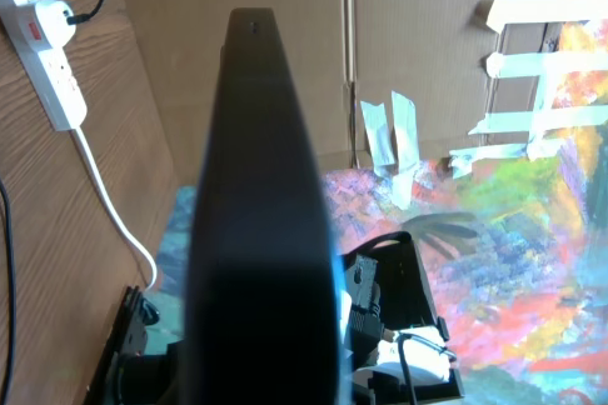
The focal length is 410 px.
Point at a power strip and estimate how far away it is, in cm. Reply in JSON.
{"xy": [35, 15], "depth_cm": 42.1}
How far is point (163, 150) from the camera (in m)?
0.932
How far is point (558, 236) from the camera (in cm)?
112.4
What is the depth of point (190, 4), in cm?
80.8
